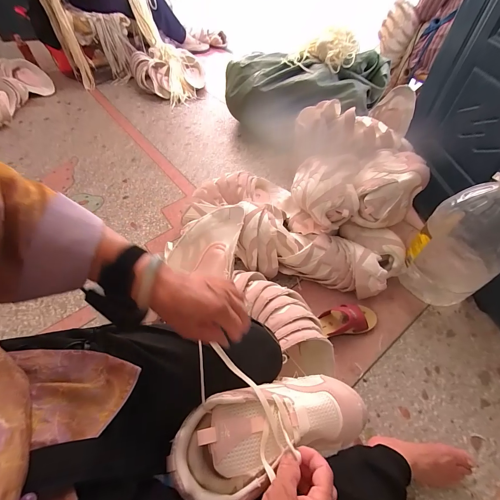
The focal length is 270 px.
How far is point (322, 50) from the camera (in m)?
1.06
